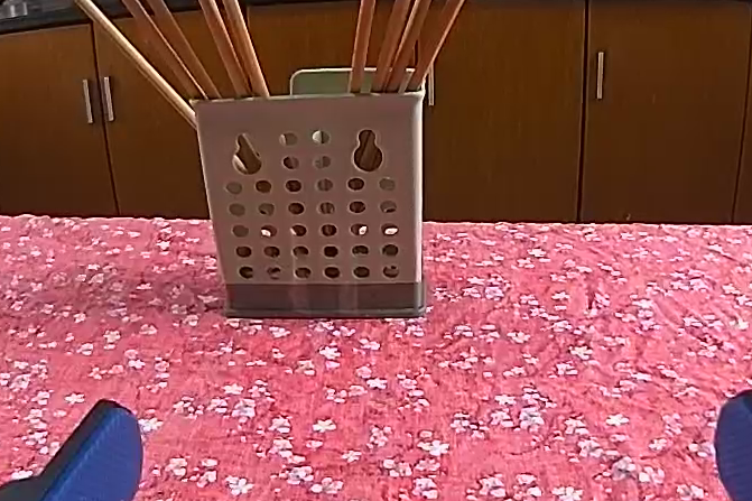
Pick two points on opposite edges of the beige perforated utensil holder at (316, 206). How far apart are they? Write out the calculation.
Actual size ~ 12.4 cm
Edge pixels: (209, 197), (421, 194)
Size in pixels = sqrt((421 - 209)**2 + (197 - 194)**2) = 212 px
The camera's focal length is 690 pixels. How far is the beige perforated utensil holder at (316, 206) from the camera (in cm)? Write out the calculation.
Depth = focal length * actual size / size in pixels = 690 * 12.4 / 212 = 40.4 cm
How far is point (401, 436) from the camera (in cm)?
31.8
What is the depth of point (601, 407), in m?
0.332
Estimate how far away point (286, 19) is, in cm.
143.7
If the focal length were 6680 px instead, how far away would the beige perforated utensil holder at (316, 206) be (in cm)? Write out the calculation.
Depth = focal length * actual size / size in pixels = 6680 * 12.4 / 212 = 390.7 cm
